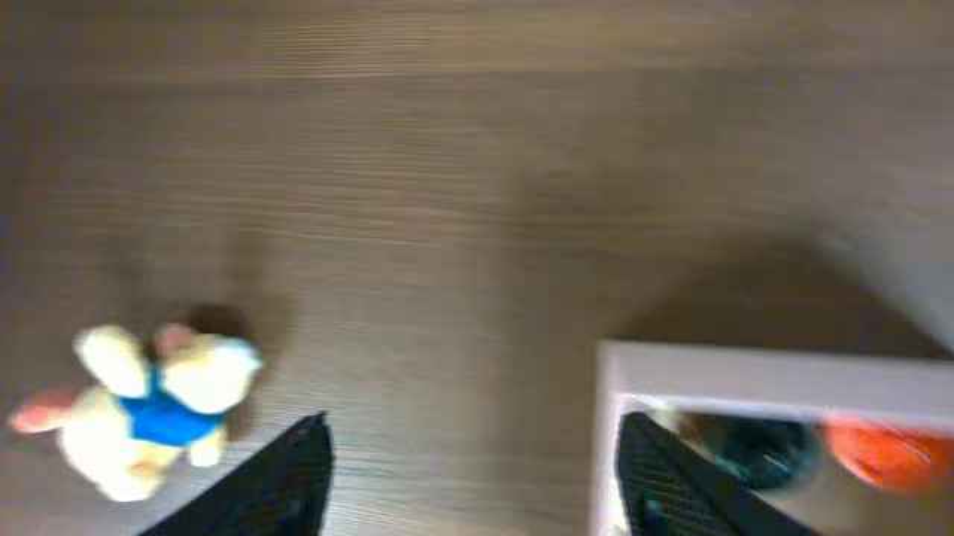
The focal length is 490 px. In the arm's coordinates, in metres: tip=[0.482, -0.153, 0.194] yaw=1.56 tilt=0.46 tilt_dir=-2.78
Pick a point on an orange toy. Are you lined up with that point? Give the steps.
Orange toy: pixel (899, 459)
Going straight down, the gripper lands at: (537, 315)
Gap right in the picture ≈ 0.177 m
Gap up in the picture ≈ -0.060 m
Picture right, in the arm's axes = (cos(yaw), sin(yaw)) = (cos(1.56), sin(1.56)) = (0.011, 1.000)
Picture up, in the arm's axes = (-sin(yaw), cos(yaw)) = (-1.000, 0.011)
Move = gap right × picture right + gap up × picture up = 0.177 × (0.011, 1.000) + (-0.060) × (-1.000, 0.011) = (0.062, 0.176) m
New position = tip + move = (0.482, -0.153) + (0.062, 0.176) = (0.544, 0.023) m
Distance to move = √(0.062² + 0.176²) = 0.187 m
Lined up (within 0.02 m)? 0.187 ≥ 0.02, so no
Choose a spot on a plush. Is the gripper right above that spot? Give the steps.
Plush: pixel (146, 416)
Going straight down, the gripper lands at: (537, 315)
Gap right in the picture ≈ -0.226 m
Gap up in the picture ≈ -0.060 m
Picture right, in the arm's axes = (cos(yaw), sin(yaw)) = (cos(1.56), sin(1.56)) = (0.011, 1.000)
Picture up, in the arm's axes = (-sin(yaw), cos(yaw)) = (-1.000, 0.011)
Move = gap right × picture right + gap up × picture up = -0.226 × (0.011, 1.000) + (-0.060) × (-1.000, 0.011) = (0.058, -0.227) m
New position = tip + move = (0.482, -0.153) + (0.058, -0.227) = (0.540, -0.380) m
Distance to move = √(0.058² + (-0.227)²) = 0.234 m
Lined up (within 0.02 m)? 0.234 ≥ 0.02, so no
